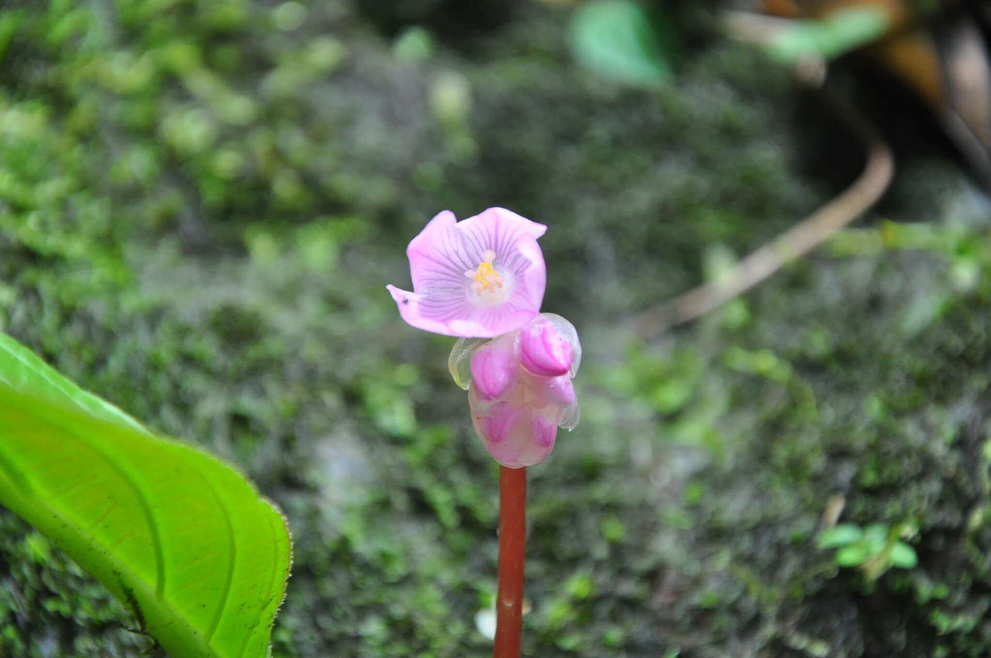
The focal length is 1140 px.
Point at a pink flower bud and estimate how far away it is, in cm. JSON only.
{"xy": [520, 388], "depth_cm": 11.1}
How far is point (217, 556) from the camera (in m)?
0.111
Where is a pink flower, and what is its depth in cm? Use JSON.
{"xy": [475, 276], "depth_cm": 11.4}
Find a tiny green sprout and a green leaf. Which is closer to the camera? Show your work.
Tiny green sprout: pixel (870, 547), depth ≈ 13.9 cm
Green leaf: pixel (830, 34), depth ≈ 21.2 cm
Depths: 13.9 < 21.2
Closer to the camera: tiny green sprout
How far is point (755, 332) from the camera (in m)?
0.191
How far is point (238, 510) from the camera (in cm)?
10.9
